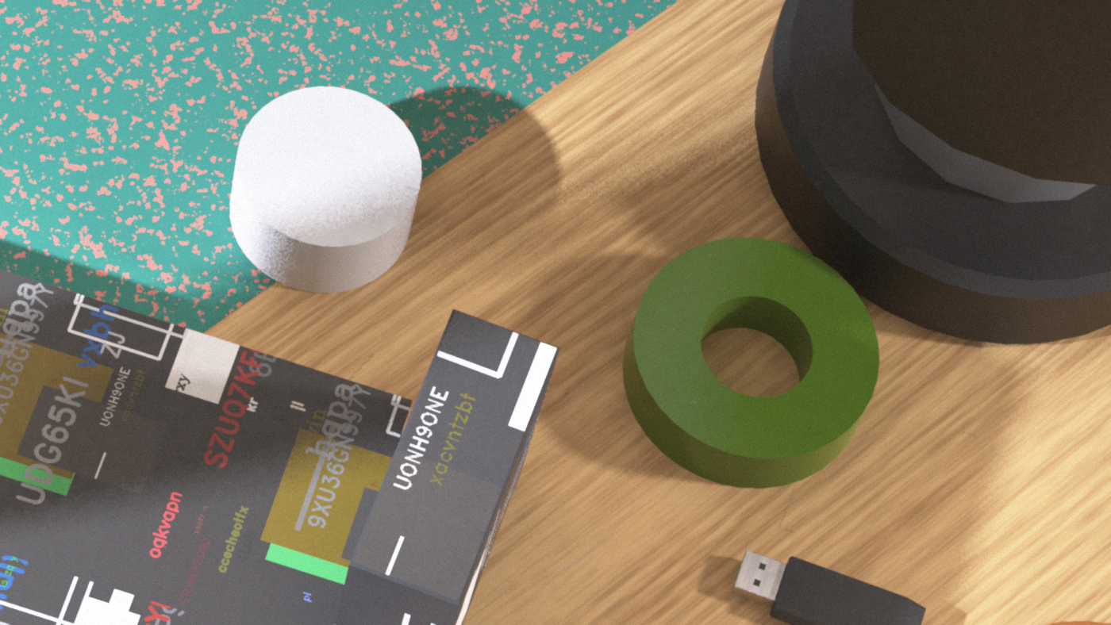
Give me the depth of the plug at [820, 595]. Reply in plain English. Answer: The plug at [820, 595] has a depth from the camera of 107.5 centimetres.
is the cap at [324, 189] closer than 200 centimetres to the camera Answer: yes
Let me know the depth of the spot at pixel [983, 212]. Reply in plain English. Answer: In this image, the depth of the spot at pixel [983, 212] is roughly 111.0 centimetres.
The cap at [324, 189] and the plug at [820, 595]: distance? Reply in plain English. Answer: Between the cap at [324, 189] and the plug at [820, 595], the distance is 17.7 centimetres.
Work out how far the box at [449, 478] is from the camera's viewpoint. Reply in plain English. Answer: In camera coordinates, the box at [449, 478] has a depth of 99.7 centimetres.
camera to the spot at pixel [949, 192] distance pls
Reply in plain English. Answer: The camera is separated from the spot at pixel [949, 192] by 111.1 centimetres.
Where along the depth axis is the spot at pixel [843, 371], counting from the camera? Reply in plain English. Answer: Looking through the camera, the spot at pixel [843, 371] is about 109.7 centimetres away.
